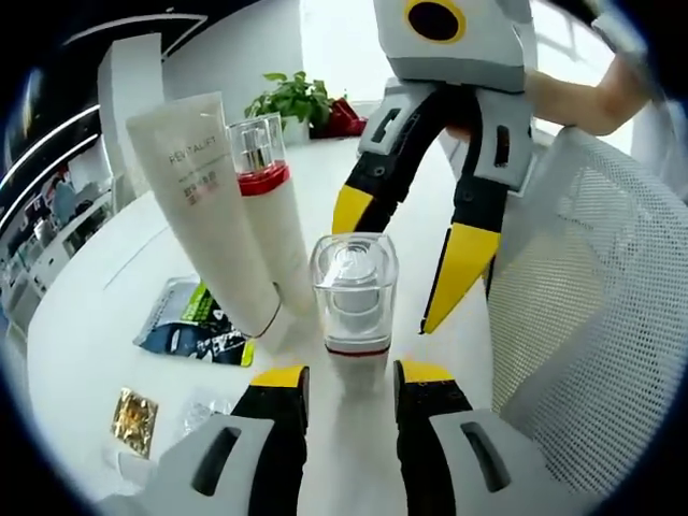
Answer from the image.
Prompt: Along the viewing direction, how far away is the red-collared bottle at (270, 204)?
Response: 5.3 inches

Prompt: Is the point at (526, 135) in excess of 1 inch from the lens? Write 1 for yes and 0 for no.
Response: 1

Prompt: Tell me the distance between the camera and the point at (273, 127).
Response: 4.9 inches

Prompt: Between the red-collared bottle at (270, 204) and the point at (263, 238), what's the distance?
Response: 0.9 inches

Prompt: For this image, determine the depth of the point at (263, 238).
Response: 5.6 inches

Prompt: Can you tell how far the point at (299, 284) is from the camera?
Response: 7.5 inches

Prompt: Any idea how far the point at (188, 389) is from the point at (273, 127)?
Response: 8.6 inches

